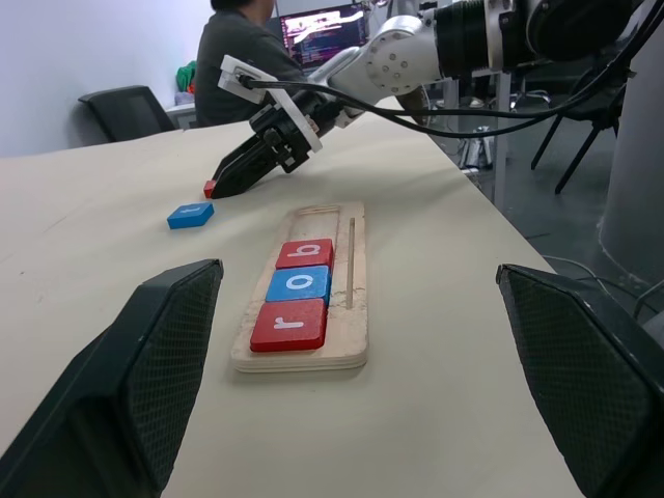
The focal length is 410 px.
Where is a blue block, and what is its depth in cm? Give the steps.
Location: (294, 284)
Edge pixels: (271, 282), (330, 285)
Apparent size = sqrt((330 - 271)**2 + (285 - 282)**2) = 59 px
Actual size ~ 3.3 cm
Distance = focal length * actual size / apparent size = 410 * 3.3 / 59 = 22.9 cm
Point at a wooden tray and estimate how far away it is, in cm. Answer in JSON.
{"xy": [339, 222], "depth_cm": 29.2}
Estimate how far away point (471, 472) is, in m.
0.119
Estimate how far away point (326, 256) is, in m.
0.233
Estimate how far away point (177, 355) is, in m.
0.073
